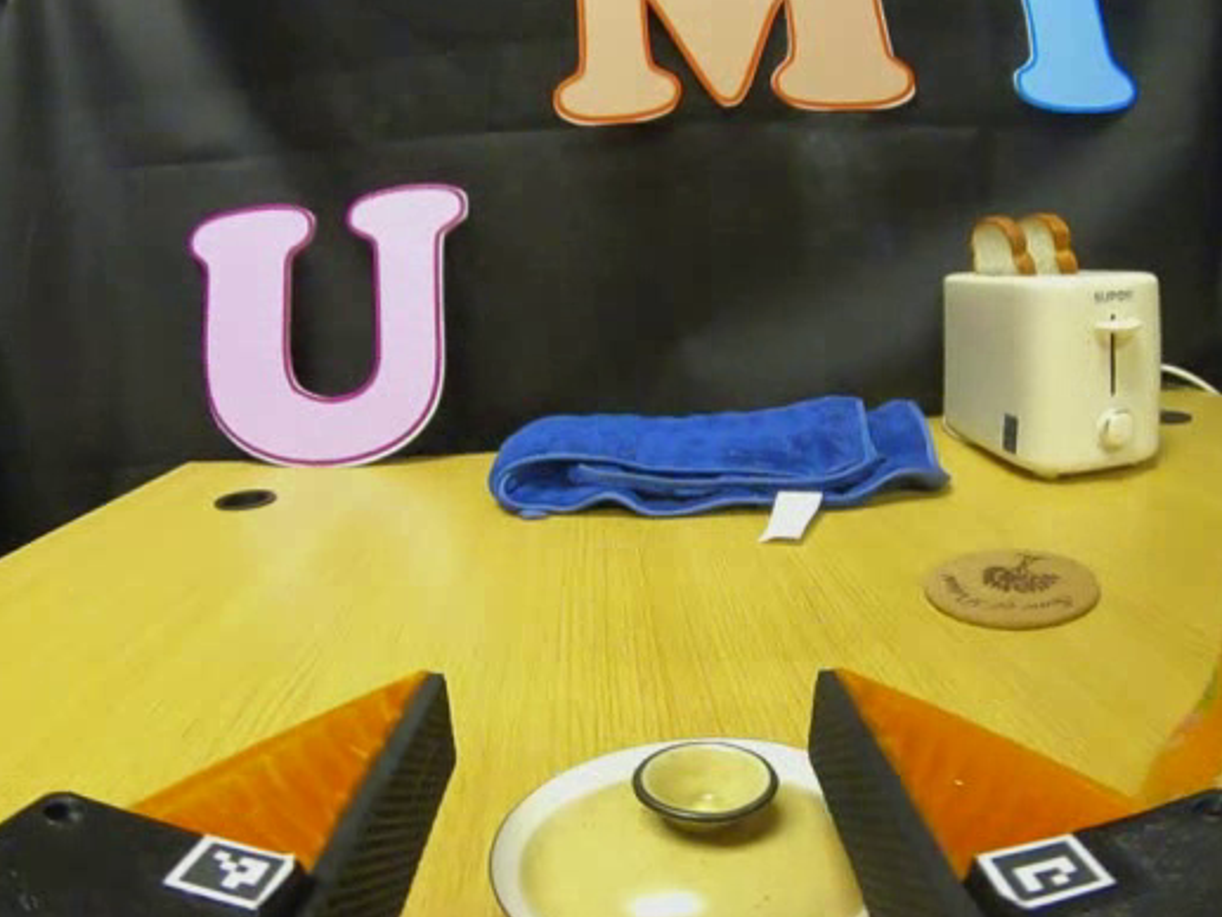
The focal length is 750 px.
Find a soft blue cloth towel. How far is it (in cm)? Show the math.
Pixel: (715, 462)
Opposite edges: (492, 475), (930, 443)
Size in pixels = √((930 − 492)² + (475 − 443)²) = 439 px
Actual size ≈ 32.4 cm
Distance = focal length × actual size / size in pixels = 750 × 32.4 / 439 = 55.4 cm
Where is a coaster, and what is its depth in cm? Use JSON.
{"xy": [1008, 592], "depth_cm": 30.3}
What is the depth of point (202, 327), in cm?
66.3
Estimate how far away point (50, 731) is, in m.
0.19
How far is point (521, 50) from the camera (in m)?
0.65
